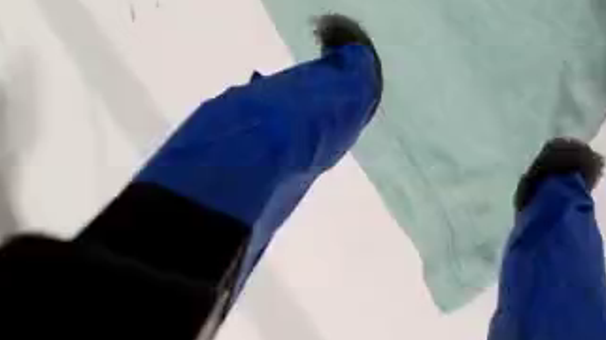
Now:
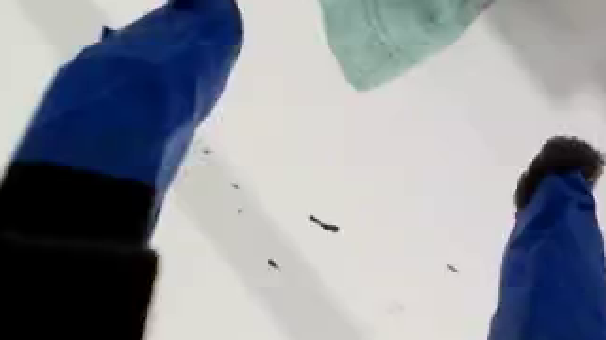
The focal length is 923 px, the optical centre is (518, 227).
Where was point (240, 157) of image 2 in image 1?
out of view
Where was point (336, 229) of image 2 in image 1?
out of view
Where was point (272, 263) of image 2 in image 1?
out of view
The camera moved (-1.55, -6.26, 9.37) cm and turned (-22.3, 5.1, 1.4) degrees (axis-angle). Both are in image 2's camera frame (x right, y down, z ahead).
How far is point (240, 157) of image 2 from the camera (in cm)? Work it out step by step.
In image 1: out of view, so can't triangulate
Estimated depth ≈ 27.2 cm
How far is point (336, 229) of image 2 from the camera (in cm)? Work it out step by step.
In image 1: out of view, so can't triangulate
Estimated depth ≈ 26.7 cm
